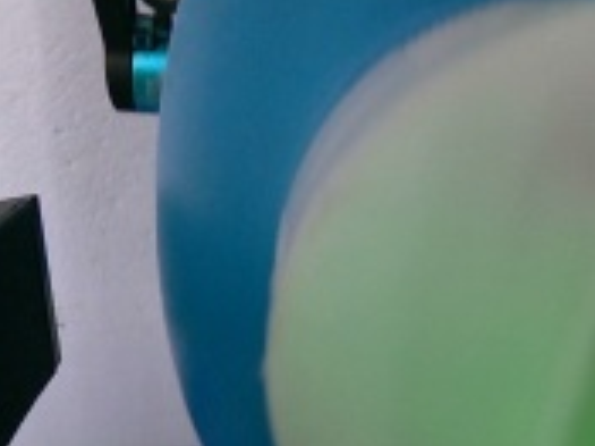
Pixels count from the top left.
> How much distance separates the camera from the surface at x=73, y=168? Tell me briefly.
I'd estimate 29.0 centimetres.
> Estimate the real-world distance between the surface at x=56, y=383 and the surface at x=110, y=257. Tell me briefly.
I'd say 6.1 centimetres.
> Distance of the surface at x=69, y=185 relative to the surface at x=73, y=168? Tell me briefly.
Straight line: 0.7 centimetres.
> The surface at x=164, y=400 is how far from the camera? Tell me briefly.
That's 31.7 centimetres.
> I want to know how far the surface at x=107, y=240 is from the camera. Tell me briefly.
It's about 29.8 centimetres away.
